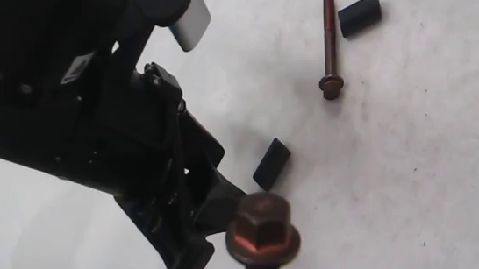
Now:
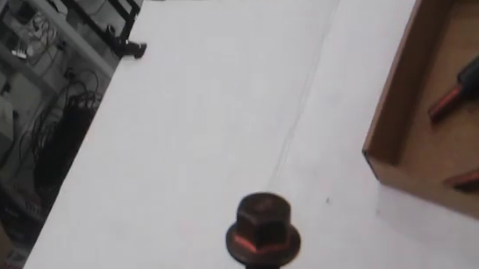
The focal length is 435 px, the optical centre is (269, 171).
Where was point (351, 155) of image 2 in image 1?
out of view
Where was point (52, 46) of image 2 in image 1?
out of view
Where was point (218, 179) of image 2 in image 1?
out of view
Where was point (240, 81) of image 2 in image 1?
out of view
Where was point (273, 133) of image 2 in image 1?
out of view
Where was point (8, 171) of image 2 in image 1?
out of view
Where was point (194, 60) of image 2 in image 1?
out of view
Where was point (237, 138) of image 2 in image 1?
out of view
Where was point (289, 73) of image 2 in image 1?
out of view
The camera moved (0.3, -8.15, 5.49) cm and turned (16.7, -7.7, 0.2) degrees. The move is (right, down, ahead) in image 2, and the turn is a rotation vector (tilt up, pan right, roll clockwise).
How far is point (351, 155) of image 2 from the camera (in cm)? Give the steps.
Match in image 1: out of view, so can't triangulate
Depth ~ 39.4 cm
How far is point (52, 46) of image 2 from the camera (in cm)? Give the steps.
Match in image 1: out of view, so can't triangulate
Depth ~ 186.4 cm
